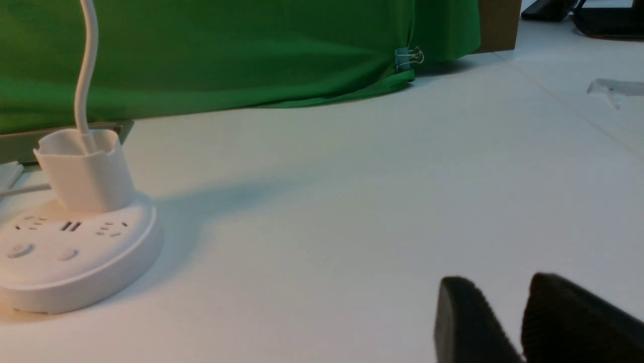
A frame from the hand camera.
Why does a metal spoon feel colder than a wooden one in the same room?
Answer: Metal conducts heat away from your hand faster than wood does.
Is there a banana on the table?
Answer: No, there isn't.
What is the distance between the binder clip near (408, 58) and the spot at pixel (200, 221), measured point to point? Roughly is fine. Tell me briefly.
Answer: Just about 38 centimetres.
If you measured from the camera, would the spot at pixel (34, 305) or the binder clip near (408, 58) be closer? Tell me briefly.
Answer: Going with the spot at pixel (34, 305).
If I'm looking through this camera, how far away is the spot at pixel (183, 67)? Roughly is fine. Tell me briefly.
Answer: The depth is 59 centimetres.
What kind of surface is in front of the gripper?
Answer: It is a flat, smooth white tabletop.
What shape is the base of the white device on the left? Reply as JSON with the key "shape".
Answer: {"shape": "round"}
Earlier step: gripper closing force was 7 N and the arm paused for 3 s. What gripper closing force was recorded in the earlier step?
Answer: The gripper closing force was 7 N.
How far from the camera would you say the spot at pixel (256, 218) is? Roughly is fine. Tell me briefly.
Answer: 42 centimetres or so.
